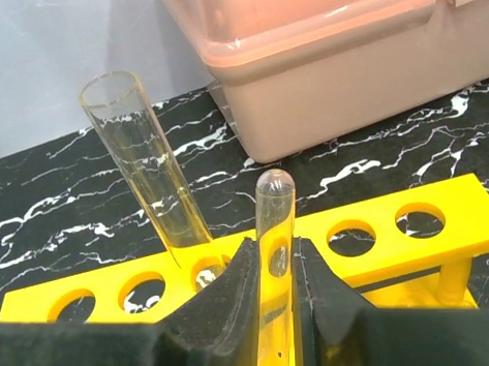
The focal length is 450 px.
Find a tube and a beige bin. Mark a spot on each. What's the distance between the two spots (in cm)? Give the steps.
Tube: pixel (114, 100), depth ≈ 12.6 cm
Beige bin: pixel (342, 28), depth ≈ 30.2 cm
Offset across the image ≈ 12.1 cm
Depth offset = 30.2 − 12.6 = 17.6 cm
Total distance = √(offset across the image² + depth offset²) = √(12.1² + 17.6²) = 21.4 cm
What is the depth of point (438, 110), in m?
0.398
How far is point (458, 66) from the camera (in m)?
0.381
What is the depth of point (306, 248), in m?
0.130
